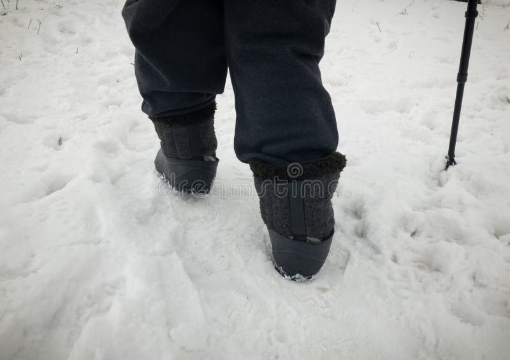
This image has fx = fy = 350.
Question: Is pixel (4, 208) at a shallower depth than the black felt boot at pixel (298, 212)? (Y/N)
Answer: N

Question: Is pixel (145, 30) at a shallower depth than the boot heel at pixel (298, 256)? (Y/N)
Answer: Y

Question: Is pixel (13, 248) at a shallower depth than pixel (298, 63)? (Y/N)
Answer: N

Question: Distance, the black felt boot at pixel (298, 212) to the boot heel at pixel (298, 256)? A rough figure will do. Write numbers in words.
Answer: nine centimetres

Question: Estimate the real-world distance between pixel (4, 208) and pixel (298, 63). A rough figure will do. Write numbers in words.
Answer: sixty-one centimetres

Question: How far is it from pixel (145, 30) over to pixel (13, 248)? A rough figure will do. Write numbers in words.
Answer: forty-three centimetres

